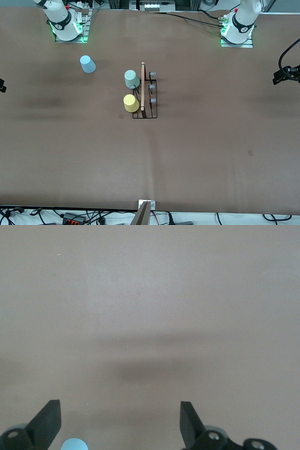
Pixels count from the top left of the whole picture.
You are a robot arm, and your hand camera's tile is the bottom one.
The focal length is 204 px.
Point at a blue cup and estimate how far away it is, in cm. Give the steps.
Position in the image: (73, 448)
Endpoints: (61, 447), (87, 447)
Apparent size = 87 - 61 = 26 px
Physical size ≈ 7.3 cm
Depth = focal length * physical size / apparent size = 204 * 7.3 / 26 = 57.3 cm
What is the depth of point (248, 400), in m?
0.556
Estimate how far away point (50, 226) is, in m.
0.503
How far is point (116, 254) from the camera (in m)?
0.511
